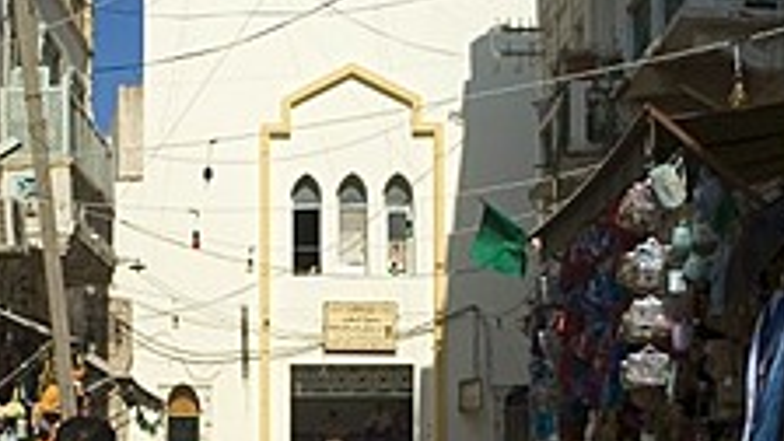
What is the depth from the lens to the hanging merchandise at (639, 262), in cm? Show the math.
Opposite edges: (649, 238), (649, 294)
Actual span across the view: about 31.9 cm
Span in the image = 294 - 238 = 56 px
Focal length: about 1840 px
Distance = focal length * actual span / span in the image = 1840 * 31.9 / 56 = 1048.1 cm
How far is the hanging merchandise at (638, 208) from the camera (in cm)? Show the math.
Opposite edges: (638, 180), (638, 238)
Actual span across the view: about 33.0 cm
Span in the image = 238 - 180 = 58 px
Distance = focal length * actual span / span in the image = 1840 * 33.0 / 58 = 1046.9 cm
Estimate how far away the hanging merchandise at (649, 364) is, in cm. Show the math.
Opposite edges: (620, 367), (672, 367)
Actual span across the view: about 29.8 cm
Span in the image = 672 - 620 = 52 px
Distance = focal length * actual span / span in the image = 1840 * 29.8 / 52 = 1054.5 cm
